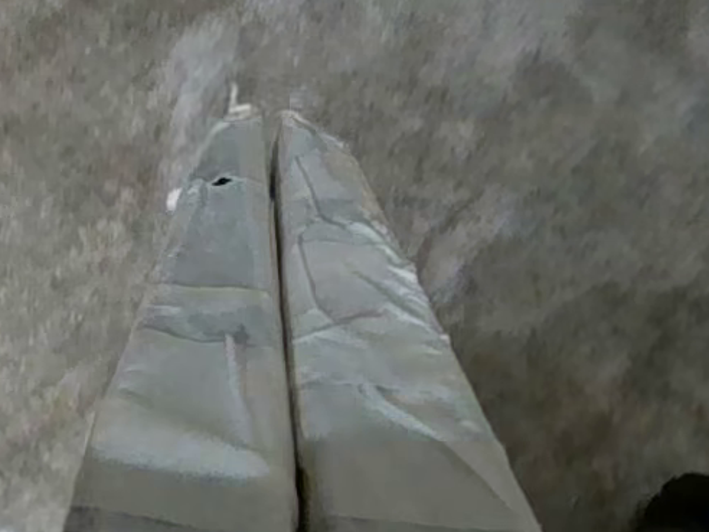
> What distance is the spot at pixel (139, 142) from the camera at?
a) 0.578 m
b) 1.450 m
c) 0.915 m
a
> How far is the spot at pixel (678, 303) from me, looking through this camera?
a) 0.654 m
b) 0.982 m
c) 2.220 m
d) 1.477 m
a
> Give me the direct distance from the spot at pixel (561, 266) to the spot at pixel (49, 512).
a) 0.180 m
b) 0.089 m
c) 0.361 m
c
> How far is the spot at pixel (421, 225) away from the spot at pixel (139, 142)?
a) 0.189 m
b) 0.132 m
a
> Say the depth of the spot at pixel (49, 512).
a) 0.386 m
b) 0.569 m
b
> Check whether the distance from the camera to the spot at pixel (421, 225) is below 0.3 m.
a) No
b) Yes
a
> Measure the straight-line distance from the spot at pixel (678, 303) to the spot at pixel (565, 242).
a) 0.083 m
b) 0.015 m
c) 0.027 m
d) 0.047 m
a
